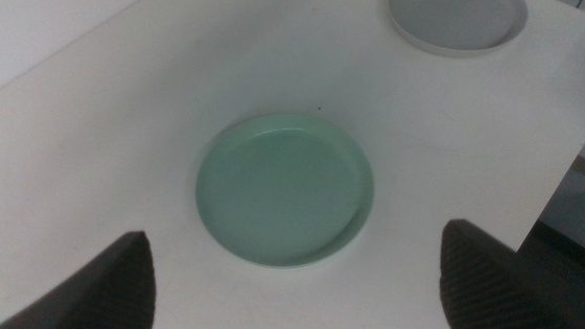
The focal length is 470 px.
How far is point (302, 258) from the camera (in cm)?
46.1
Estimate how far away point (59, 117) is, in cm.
61.3
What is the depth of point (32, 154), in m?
0.578
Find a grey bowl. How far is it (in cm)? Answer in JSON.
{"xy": [458, 9], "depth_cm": 67.5}
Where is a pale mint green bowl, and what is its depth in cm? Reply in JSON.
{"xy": [285, 190], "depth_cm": 51.5}
